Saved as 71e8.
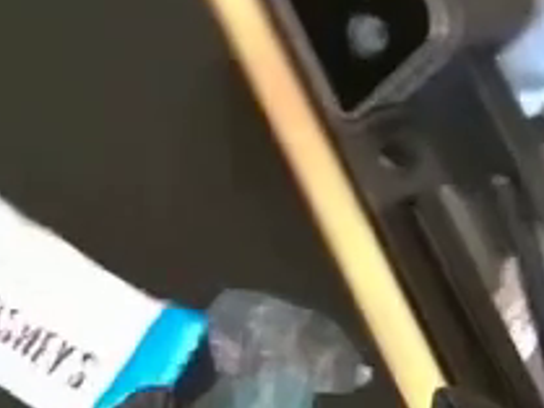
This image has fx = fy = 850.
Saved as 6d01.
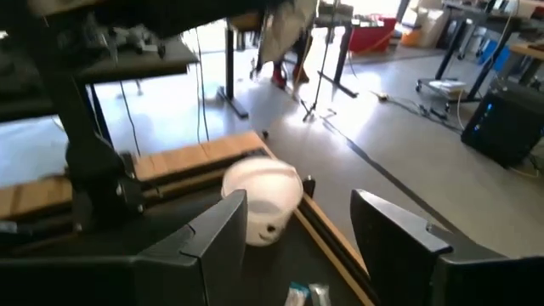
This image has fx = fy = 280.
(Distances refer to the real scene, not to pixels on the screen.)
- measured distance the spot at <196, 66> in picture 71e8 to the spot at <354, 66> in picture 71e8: 4 cm
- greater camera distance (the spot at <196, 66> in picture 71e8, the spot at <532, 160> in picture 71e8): The spot at <196, 66> in picture 71e8
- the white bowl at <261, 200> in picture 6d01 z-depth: 57 cm
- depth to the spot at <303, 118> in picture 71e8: 21 cm
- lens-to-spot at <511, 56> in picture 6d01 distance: 247 cm
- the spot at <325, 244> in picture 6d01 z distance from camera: 56 cm
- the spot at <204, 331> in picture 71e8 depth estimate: 17 cm
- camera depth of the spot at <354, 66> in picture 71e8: 19 cm
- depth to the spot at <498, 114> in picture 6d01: 237 cm
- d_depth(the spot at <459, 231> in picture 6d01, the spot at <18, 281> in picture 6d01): 173 cm
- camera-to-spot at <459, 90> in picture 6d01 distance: 317 cm
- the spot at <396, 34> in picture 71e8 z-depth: 18 cm
